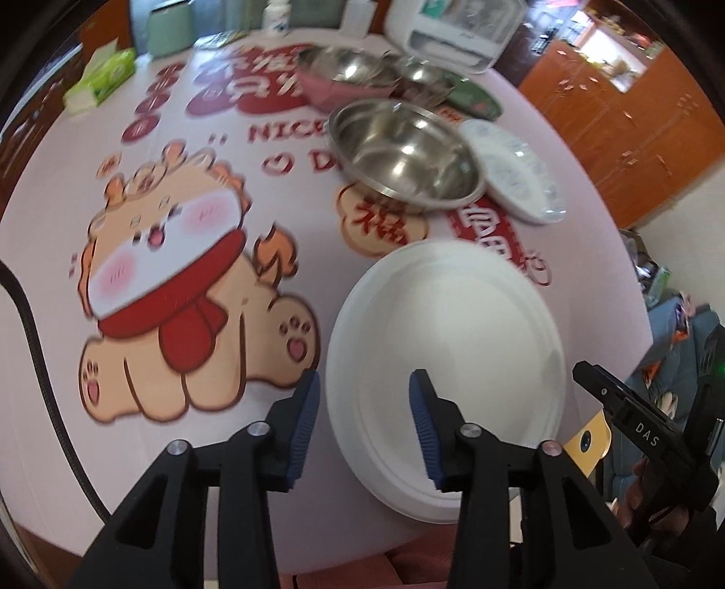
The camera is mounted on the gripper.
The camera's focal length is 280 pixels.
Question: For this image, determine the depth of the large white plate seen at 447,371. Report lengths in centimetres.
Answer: 20.7 centimetres.

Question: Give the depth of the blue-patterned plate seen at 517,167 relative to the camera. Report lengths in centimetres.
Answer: 32.2 centimetres.

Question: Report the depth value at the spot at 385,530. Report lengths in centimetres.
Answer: 15.8 centimetres.

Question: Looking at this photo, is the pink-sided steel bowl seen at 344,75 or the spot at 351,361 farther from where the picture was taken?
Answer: The pink-sided steel bowl seen at 344,75.

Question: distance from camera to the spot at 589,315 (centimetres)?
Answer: 28.0 centimetres.

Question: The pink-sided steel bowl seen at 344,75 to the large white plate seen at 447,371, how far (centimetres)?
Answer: 34.6 centimetres.

